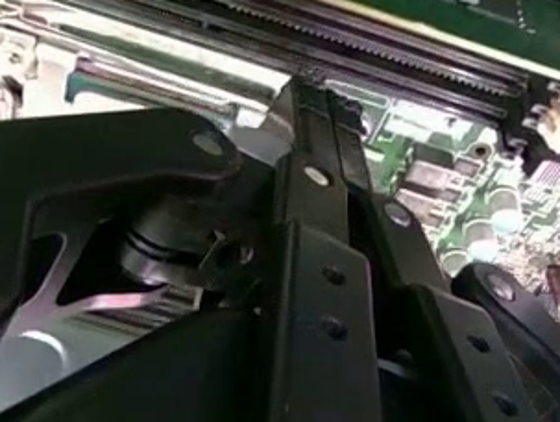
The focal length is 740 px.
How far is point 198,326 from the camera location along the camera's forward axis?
0.083 meters

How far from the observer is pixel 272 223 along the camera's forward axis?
0.341 feet

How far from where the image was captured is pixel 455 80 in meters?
0.166

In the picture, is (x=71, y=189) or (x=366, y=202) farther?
(x=366, y=202)

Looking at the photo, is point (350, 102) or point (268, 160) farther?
point (350, 102)

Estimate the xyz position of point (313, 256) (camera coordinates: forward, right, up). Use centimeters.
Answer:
(9.3, 0.4, -0.6)

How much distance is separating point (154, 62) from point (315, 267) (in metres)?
0.096

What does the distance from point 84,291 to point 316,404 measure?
0.044m

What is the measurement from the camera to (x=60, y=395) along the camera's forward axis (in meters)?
0.068

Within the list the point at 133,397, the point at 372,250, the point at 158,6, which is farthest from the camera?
the point at 158,6

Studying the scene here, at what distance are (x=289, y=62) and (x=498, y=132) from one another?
5.0 centimetres

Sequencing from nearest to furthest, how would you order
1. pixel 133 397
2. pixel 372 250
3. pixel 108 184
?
pixel 133 397 < pixel 108 184 < pixel 372 250

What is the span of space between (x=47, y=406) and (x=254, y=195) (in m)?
0.056

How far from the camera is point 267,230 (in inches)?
4.09

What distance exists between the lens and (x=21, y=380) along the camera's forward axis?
0.240 m

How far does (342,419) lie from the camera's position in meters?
0.070

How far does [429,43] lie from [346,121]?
0.025 meters

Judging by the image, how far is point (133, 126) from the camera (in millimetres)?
105

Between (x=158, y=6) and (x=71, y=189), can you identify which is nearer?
(x=71, y=189)

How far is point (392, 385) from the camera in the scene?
90mm

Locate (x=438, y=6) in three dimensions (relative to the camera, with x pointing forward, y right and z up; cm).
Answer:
(12.6, 2.8, 3.6)

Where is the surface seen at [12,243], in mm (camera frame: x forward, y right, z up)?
(76, -28, -3)

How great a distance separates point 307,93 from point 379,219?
4.4cm
